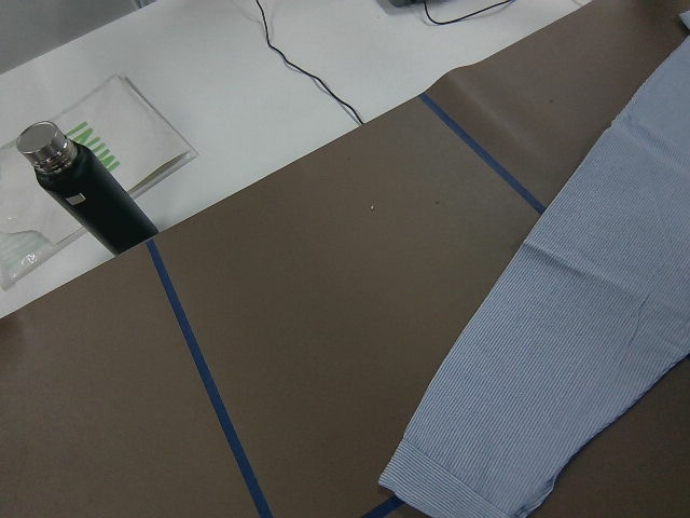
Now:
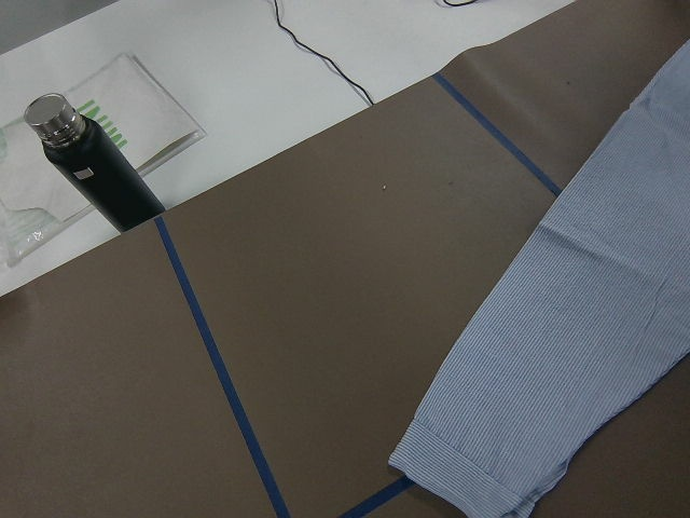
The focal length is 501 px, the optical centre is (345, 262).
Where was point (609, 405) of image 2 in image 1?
[594, 421]
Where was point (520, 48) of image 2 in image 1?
[503, 67]
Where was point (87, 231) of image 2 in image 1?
[80, 254]
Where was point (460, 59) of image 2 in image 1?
[446, 79]
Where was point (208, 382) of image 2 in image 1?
[200, 404]
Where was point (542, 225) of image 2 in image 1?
[527, 243]
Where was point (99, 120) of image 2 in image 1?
[92, 142]
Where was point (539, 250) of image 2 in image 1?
[524, 268]
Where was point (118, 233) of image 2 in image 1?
[110, 256]
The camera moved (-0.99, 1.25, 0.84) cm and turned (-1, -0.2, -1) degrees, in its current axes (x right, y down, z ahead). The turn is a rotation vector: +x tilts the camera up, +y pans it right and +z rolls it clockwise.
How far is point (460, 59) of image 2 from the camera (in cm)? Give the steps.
Match in image 1: (446, 79)
Lens distortion: small
Corrected for the turn = (446, 79) rotated by (1, 0.2, 1) degrees = (452, 71)
Shift in y = 71 - 59 = 12 px
Pixels from centre = 71 - 262 = -191 px
Depth = (focal length × move down - pixels from centre × move ahead) / shift = (501 × 1.25 - (-191) × 0.84) / 12 = (626.25 - (-160.44)) / 12 = 786.69 / 12 = 65.6 cm
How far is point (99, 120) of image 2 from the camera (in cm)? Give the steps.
Match in image 1: (92, 142)
Lens distortion: small
Corrected for the turn = (92, 142) rotated by (1, 0.2, 1) degrees = (95, 129)
Shift in y = 129 - 120 = 9 px, too small to triangulate
Depth by eye ≈ 86.7 cm
